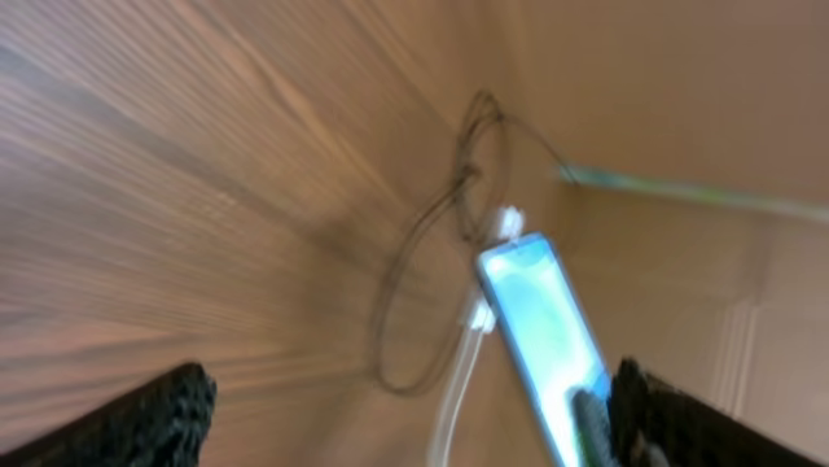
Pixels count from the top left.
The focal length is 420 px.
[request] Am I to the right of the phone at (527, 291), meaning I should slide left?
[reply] Nope
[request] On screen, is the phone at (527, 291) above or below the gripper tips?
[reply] The phone at (527, 291) appears above the gripper tips in the picture.
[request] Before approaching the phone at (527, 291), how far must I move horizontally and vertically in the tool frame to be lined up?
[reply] You'd move 73 millimetres right and 80 millimetres down.
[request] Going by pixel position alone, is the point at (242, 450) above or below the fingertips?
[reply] In the picture, the point at (242, 450) is below the fingertips.
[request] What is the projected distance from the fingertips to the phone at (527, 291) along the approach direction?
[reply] Looks like 158 millimetres.
